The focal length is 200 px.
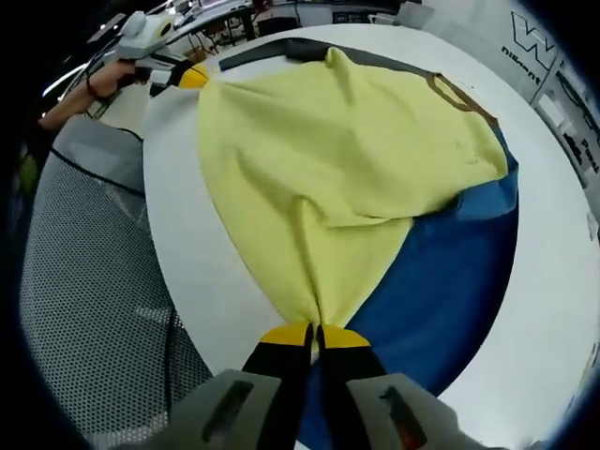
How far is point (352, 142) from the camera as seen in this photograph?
146 mm

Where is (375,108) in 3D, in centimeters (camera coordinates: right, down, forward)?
(6.9, -13.8, 17.6)

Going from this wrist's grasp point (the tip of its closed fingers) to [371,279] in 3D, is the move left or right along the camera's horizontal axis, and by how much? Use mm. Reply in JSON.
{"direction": "right", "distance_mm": 28}

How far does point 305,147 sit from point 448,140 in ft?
0.526

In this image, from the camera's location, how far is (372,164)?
141mm

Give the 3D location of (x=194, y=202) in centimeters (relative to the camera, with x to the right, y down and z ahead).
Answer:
(-10.5, -2.9, 15.3)

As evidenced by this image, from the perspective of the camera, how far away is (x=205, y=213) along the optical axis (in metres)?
0.149

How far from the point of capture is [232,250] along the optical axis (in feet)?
0.450

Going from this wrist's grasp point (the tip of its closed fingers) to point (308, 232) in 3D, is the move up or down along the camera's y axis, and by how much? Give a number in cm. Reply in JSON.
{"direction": "up", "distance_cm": 5.7}

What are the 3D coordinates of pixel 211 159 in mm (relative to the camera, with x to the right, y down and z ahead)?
(-98, -74, 166)

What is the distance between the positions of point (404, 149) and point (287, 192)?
113mm

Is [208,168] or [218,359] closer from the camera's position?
[218,359]

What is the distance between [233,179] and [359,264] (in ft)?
0.391

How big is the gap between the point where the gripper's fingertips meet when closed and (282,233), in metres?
0.064

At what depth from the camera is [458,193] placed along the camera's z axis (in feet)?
0.457

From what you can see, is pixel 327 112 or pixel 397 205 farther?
pixel 327 112

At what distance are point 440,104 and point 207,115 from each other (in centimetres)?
31.2

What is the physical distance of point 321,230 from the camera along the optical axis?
130mm

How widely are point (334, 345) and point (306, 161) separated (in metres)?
0.128

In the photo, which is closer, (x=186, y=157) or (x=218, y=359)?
(x=218, y=359)

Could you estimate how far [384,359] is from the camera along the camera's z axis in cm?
10.8

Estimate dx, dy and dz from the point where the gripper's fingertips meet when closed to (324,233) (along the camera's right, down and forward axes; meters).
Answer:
(-0.003, -0.056, 0.002)

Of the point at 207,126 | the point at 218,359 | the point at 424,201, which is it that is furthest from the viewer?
the point at 207,126

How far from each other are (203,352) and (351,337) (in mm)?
110

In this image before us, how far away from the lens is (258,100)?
7.14 inches

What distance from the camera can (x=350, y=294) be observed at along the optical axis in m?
0.119

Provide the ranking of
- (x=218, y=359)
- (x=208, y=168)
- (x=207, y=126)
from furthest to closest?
(x=207, y=126) → (x=208, y=168) → (x=218, y=359)
